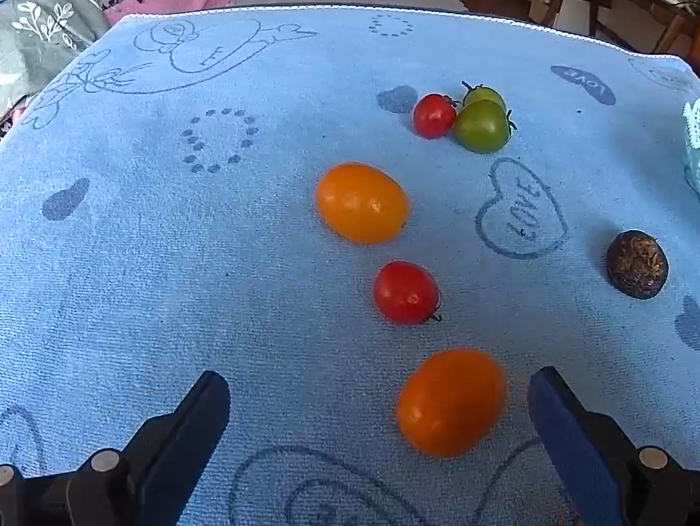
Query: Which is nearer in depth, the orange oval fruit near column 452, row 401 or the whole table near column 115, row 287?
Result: the orange oval fruit
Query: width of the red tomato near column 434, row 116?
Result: about 28 millimetres
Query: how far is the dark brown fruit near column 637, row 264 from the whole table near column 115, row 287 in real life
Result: about 260 millimetres
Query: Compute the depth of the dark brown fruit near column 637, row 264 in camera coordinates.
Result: about 187 millimetres
